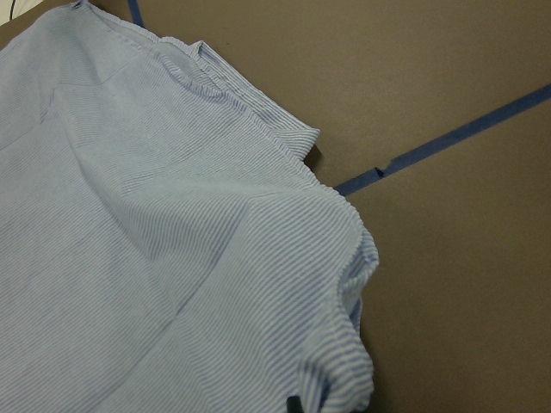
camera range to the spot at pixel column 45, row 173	34.4 cm.
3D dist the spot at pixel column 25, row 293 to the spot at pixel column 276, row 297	21.4 cm.
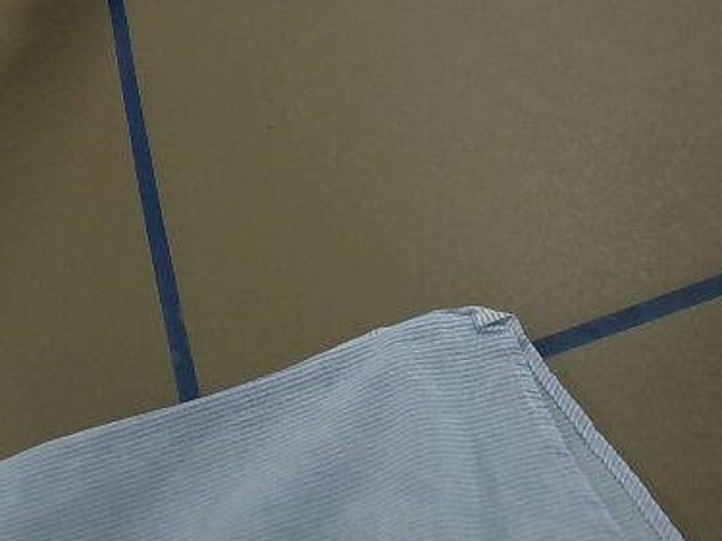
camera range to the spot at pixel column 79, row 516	39.0 cm.
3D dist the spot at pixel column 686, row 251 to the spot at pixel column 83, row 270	30.2 cm.
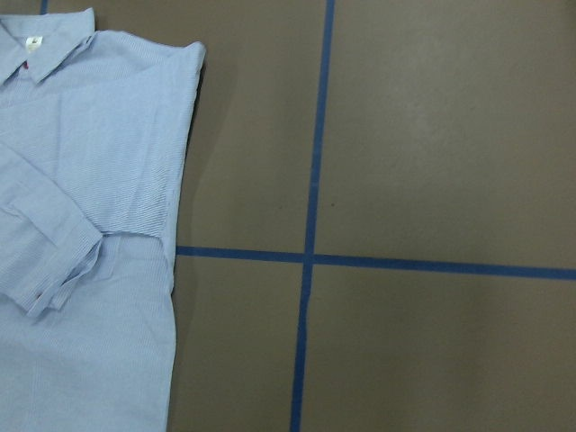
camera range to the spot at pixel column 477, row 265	38.3 cm.
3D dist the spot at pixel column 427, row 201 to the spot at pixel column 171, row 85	31.1 cm.
